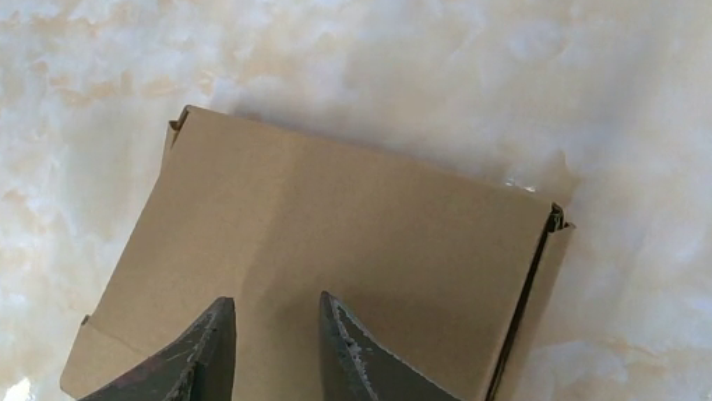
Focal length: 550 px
From the tips of the fingers, how far is it to the plain brown cardboard box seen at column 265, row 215 (cm)?
3.2 centimeters
